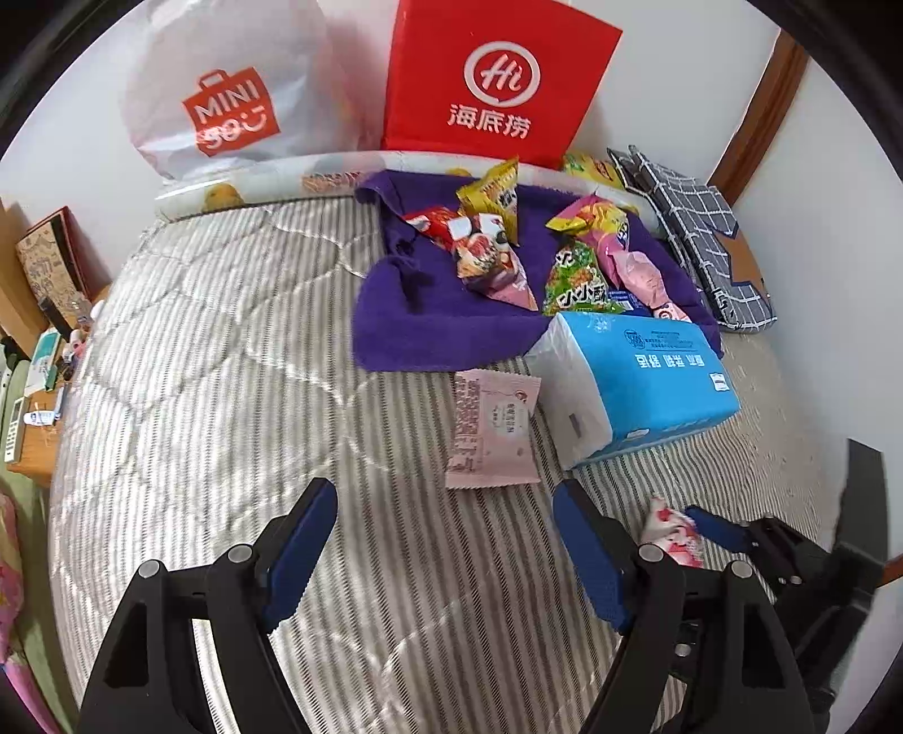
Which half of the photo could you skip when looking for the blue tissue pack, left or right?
left

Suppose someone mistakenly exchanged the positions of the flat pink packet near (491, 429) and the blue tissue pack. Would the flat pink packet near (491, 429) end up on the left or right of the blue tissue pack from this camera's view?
right

